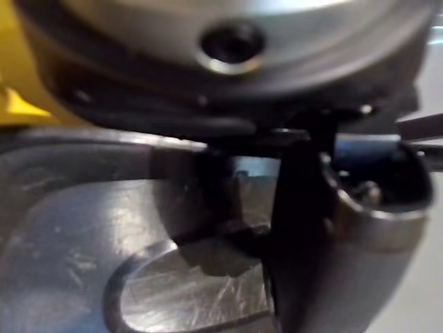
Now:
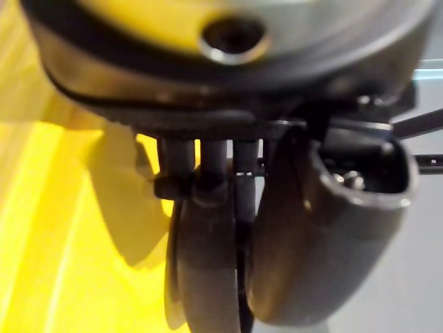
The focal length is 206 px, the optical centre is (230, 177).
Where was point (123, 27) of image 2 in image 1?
moved
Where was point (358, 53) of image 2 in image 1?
moved
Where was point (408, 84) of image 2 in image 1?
on the gripper
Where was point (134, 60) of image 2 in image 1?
on the gripper
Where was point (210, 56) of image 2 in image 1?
moved
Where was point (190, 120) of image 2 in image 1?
on the gripper
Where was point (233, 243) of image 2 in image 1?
on the gripper
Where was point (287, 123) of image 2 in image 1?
on the gripper
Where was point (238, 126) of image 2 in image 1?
on the gripper
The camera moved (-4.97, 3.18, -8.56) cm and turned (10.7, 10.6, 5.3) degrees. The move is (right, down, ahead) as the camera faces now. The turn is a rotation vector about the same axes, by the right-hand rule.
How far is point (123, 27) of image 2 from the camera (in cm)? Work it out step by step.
In image 1: it moved, so can't triangulate
Estimated depth ≈ 3.9 cm
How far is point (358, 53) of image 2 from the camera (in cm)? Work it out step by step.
In image 1: it moved, so can't triangulate
Estimated depth ≈ 4.0 cm
